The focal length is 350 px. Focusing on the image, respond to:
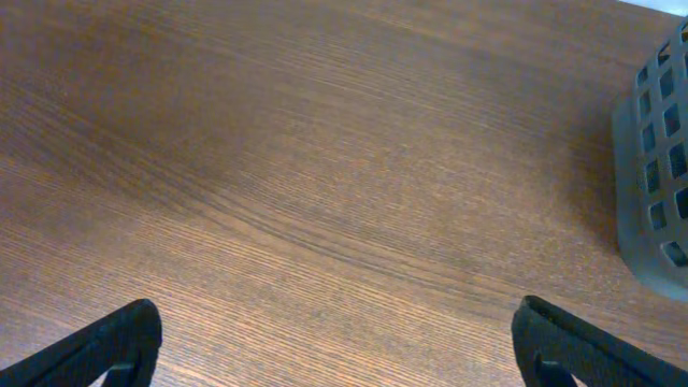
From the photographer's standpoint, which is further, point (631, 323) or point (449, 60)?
point (449, 60)

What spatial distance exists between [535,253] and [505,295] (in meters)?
0.046

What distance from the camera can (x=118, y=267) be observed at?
0.261m

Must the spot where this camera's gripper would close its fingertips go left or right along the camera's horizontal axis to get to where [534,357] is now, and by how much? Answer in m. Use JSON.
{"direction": "right", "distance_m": 0.048}

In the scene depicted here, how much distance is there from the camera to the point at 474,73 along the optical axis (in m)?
0.362

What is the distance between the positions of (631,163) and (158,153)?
1.347 feet

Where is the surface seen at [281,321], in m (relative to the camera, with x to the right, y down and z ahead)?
(-0.046, 0.092, 0.251)

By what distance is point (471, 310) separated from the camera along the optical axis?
26.2 centimetres

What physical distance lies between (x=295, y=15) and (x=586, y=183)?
34.0 cm

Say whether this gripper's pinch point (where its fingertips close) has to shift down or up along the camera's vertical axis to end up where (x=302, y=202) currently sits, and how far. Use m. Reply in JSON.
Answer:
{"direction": "up", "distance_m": 0.027}

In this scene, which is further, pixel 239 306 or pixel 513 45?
pixel 513 45

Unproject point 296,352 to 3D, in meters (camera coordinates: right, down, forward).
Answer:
(-0.034, 0.110, 0.244)

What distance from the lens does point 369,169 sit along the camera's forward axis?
308 mm

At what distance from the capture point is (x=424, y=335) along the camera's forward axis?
0.829ft

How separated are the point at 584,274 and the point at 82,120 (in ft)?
1.481

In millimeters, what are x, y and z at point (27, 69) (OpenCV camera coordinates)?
(-307, -121, 334)

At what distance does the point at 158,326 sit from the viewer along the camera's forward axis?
0.093 m

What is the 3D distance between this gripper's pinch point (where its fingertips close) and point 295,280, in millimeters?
176

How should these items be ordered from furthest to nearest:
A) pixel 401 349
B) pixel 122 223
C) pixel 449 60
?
pixel 449 60, pixel 122 223, pixel 401 349

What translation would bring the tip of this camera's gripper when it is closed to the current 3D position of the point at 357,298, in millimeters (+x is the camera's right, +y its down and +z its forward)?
(10, 44, 166)

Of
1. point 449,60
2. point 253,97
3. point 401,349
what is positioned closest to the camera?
point 401,349

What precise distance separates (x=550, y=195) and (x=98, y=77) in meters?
0.436

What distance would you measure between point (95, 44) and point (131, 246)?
0.229 meters

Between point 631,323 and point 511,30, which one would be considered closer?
point 631,323

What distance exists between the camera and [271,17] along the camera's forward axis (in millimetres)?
381

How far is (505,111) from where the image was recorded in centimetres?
34.3

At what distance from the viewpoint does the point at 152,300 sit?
0.248 meters
